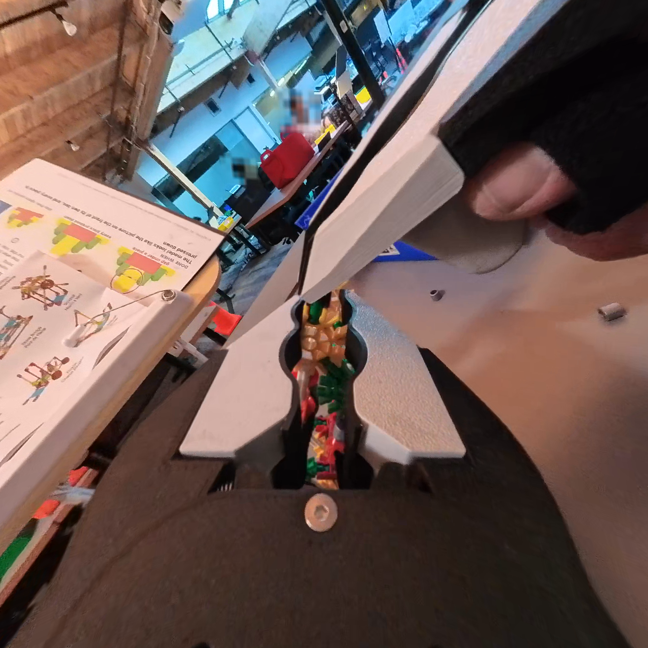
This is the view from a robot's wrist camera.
Input: So how far is the spot at (604, 435) from the spot at (199, 229)? [m] Return JSON.
Output: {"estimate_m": 0.356}
Input: Estimate how far from the lens the spot at (109, 430) is. [m] Return JSON.
Output: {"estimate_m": 1.090}
Input: Depth estimate for the spot at (76, 103), please. [m] Return JSON.
Output: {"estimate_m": 4.380}
